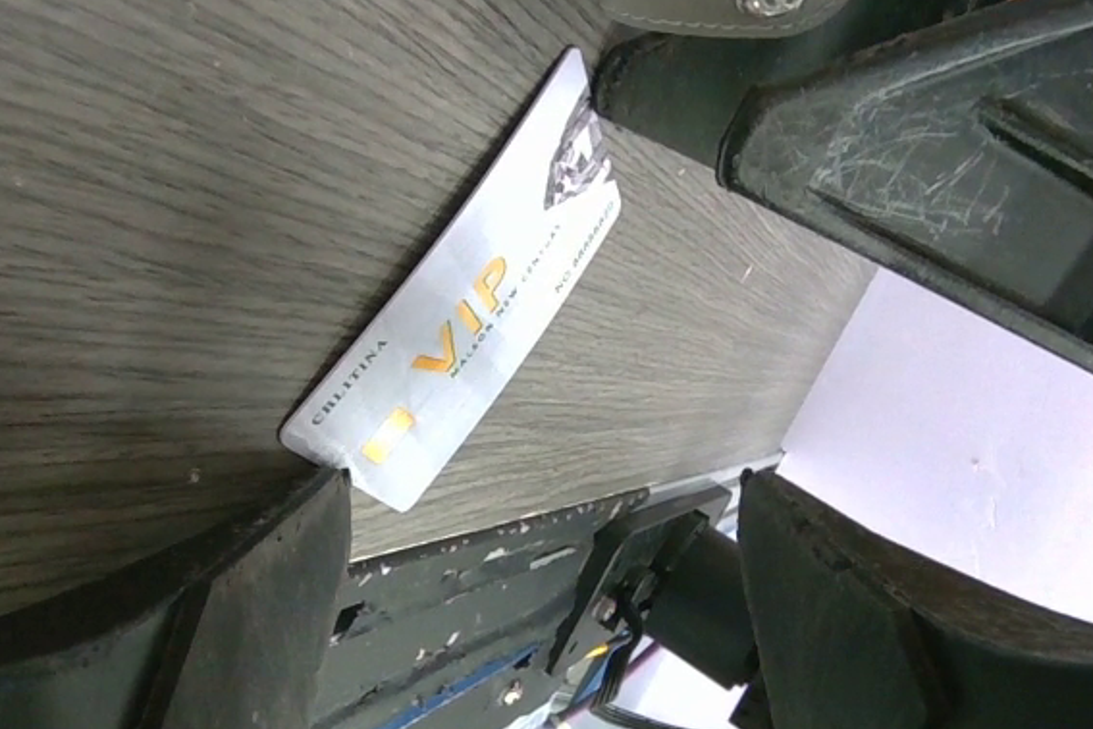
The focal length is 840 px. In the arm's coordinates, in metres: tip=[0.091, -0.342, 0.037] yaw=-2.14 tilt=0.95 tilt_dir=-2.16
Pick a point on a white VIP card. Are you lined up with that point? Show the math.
White VIP card: at (396, 407)
Spot straight below the gripper: (409, 410)
Offset right in the image ~ -0.003 m
Offset up in the image ~ 0.004 m
Image right, in the arm's axes = (cos(yaw), sin(yaw)) = (cos(-2.14), sin(-2.14)) = (-0.539, -0.842)
Image up, in the arm's axes = (-sin(yaw), cos(yaw)) = (0.842, -0.539)
Move = offset right * image right + offset up * image up = -0.003 * (-0.539, -0.842) + 0.004 * (0.842, -0.539) = (0.005, 0.000) m
Goal = tip + move = (0.091, -0.342) + (0.005, 0.000) = (0.096, -0.342) m
Distance to move = sqrt(0.005**2 + 0.000**2) = 0.005 m
Lined up (within 0.02 m)? 0.005 < 0.02, so yes
